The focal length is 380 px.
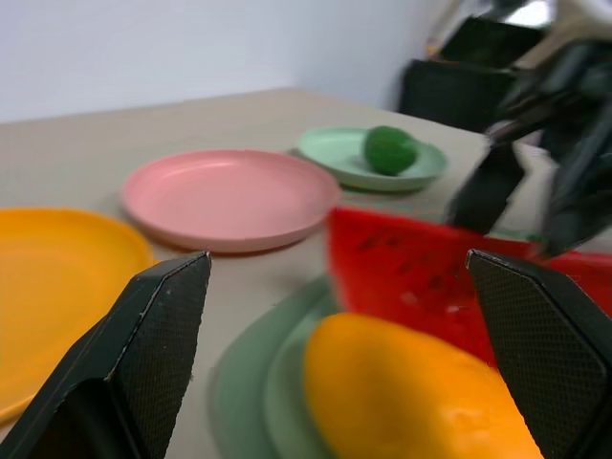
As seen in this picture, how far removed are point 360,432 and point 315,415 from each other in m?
0.02

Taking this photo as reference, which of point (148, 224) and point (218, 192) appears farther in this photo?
point (218, 192)

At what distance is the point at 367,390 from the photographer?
13.5cm

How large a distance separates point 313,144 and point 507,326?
0.46 metres

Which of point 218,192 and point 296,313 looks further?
point 218,192

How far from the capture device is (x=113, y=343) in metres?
0.06

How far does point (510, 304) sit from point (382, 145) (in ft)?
1.23

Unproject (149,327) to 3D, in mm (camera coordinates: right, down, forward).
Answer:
(-27, 17, 66)

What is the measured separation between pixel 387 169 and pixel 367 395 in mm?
351

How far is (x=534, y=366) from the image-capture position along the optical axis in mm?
73

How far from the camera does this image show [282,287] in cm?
26.0

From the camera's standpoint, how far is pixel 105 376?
55 mm

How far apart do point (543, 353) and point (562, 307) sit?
10mm

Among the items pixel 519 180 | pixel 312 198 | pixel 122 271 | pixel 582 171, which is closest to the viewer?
pixel 582 171

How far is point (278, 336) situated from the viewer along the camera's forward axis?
0.22m

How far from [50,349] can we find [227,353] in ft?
0.31

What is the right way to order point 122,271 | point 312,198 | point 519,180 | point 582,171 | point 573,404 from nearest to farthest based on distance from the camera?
point 573,404, point 582,171, point 519,180, point 122,271, point 312,198

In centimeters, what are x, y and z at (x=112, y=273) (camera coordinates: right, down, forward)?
(-13.0, 2.9, 25.2)

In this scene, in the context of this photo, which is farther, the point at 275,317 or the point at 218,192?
the point at 218,192

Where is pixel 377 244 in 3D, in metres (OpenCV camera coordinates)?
(0.040, 0.007, 0.215)

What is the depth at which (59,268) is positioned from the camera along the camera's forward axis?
0.26 m

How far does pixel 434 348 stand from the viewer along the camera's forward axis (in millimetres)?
148

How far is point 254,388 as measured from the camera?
186mm
